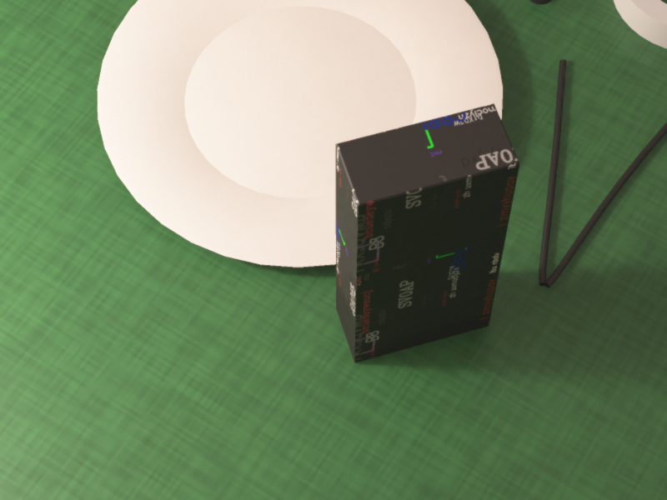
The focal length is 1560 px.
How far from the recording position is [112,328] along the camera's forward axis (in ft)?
3.152

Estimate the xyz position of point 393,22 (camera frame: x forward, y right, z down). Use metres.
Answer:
(1.065, 0.041, -0.155)

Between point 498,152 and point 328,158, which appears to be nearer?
point 498,152

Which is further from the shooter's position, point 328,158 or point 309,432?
point 328,158

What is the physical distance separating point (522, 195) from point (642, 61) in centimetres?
13.8

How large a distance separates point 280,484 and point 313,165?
219mm

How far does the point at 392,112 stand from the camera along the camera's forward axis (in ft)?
3.390

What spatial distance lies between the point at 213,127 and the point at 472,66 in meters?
0.178

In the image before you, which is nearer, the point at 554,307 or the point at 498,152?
the point at 498,152

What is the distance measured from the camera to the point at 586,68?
3.462 feet

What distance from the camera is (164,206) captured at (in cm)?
98.7

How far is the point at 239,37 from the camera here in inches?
41.86

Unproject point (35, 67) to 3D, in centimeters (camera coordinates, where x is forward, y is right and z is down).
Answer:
(105.7, -20.2, -12.4)

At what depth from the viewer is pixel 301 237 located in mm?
978

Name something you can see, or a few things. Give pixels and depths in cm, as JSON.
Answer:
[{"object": "plate", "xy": [275, 107], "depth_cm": 103.5}]

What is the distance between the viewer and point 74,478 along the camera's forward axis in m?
0.913

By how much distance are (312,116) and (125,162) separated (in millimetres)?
128

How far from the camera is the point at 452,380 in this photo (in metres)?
0.943
